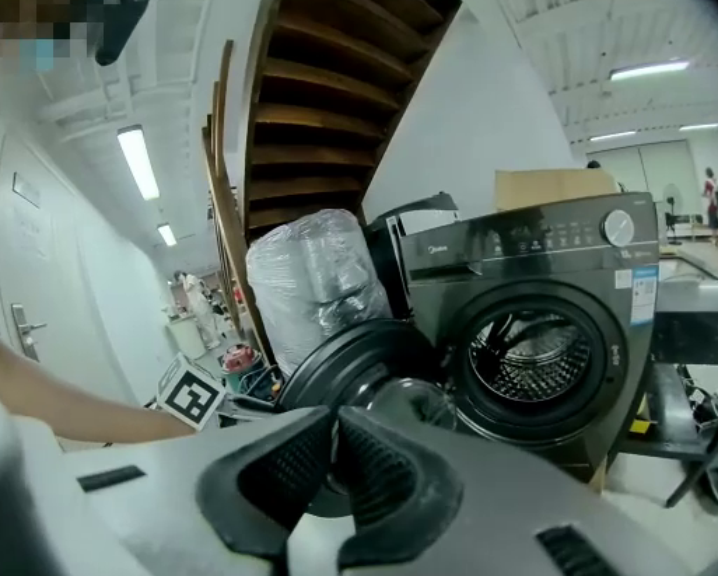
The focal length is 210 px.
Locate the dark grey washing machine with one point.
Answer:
(549,353)

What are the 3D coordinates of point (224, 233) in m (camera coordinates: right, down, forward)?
(-1.031, -0.437, 1.433)

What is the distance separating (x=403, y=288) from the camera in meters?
1.458

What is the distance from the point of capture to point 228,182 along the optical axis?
143.8 centimetres

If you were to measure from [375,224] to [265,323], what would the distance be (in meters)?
1.005

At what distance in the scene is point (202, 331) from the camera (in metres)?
3.114

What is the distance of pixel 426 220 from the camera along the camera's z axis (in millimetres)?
1280

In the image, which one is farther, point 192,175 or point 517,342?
point 192,175

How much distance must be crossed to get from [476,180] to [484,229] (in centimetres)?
131.6

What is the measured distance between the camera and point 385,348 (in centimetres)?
39.8

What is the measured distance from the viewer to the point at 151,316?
2.175 meters

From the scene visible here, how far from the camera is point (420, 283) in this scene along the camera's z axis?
557 mm

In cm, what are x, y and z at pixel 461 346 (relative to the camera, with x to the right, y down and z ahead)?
(27.4, 15.3, 52.9)

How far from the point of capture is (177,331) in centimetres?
270.9

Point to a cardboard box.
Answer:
[554,187]

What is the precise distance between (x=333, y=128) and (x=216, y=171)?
97.7cm

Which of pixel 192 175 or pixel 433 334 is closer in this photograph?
pixel 433 334

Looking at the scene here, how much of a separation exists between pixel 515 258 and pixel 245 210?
5.266ft

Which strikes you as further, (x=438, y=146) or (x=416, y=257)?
(x=438, y=146)
